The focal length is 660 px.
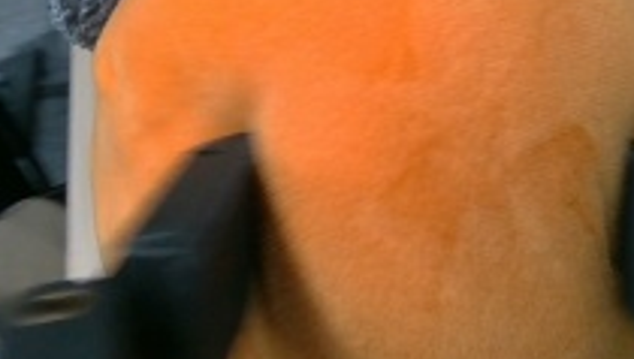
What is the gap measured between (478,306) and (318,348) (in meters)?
0.021

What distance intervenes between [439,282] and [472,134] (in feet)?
0.062

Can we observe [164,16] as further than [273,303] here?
Yes

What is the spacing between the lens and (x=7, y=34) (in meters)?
1.521

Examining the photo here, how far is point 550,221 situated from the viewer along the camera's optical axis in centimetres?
8.1

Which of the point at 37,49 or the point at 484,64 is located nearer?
the point at 484,64

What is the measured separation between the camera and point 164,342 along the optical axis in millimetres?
68

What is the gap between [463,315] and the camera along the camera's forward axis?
8.2cm

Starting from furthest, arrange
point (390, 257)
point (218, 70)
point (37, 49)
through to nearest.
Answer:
point (37, 49) > point (218, 70) > point (390, 257)

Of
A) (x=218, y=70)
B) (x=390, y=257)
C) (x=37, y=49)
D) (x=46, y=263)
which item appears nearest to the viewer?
(x=390, y=257)

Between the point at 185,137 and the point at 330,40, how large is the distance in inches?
1.15

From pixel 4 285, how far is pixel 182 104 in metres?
0.250

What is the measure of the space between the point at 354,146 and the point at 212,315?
0.033 meters

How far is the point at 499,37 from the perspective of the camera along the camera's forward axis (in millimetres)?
94

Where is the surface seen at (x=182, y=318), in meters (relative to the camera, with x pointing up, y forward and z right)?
(-0.013, 0.067, -0.013)

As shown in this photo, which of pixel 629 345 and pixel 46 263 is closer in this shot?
pixel 629 345

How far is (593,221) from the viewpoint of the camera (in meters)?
0.083

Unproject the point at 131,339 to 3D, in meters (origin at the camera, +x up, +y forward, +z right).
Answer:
(-0.016, 0.068, -0.018)

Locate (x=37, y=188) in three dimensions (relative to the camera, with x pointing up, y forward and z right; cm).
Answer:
(-0.6, 54.7, -22.3)

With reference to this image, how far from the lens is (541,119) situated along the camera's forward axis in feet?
0.266

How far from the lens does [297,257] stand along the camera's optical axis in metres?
0.084

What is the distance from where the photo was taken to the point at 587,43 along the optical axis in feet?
0.292
